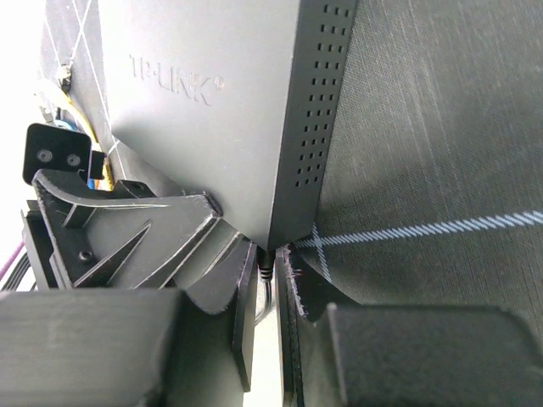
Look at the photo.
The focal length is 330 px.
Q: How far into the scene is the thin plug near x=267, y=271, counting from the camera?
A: 13.8 cm
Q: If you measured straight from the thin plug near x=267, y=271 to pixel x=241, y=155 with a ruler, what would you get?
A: 4.9 cm
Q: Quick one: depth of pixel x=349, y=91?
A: 11.1 cm
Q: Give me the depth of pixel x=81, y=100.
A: 34.1 cm
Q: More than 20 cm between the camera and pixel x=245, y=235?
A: No
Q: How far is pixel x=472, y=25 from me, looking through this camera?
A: 8.1 cm
